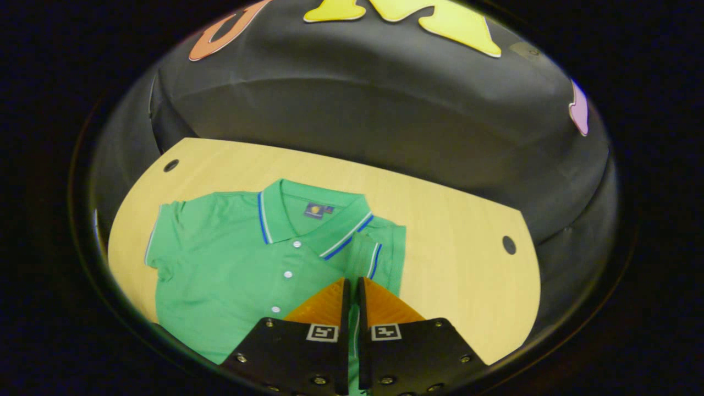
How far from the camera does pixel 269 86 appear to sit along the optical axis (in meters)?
0.247

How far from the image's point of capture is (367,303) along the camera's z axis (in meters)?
0.096

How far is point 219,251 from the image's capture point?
0.570 ft

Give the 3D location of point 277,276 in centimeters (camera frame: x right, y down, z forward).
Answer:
(-8.5, 9.5, 17.3)

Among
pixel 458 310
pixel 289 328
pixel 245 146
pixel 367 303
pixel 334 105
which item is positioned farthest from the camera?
pixel 245 146

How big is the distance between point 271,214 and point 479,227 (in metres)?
0.381

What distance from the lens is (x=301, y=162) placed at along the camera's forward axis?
0.342 metres

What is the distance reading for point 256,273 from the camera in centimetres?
17.1

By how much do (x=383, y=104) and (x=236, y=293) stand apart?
1.248 feet

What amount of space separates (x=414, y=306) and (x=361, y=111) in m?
0.352

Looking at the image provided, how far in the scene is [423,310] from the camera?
171mm

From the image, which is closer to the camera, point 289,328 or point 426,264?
point 289,328

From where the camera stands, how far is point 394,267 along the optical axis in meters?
0.210

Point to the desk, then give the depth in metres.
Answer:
[456, 264], 0.226 metres

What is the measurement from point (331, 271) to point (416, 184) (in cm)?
26.3

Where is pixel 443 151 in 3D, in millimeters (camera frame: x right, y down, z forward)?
(181, -116, 308)

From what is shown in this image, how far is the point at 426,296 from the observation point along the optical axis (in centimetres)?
18.5

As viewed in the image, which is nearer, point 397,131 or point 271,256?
point 271,256
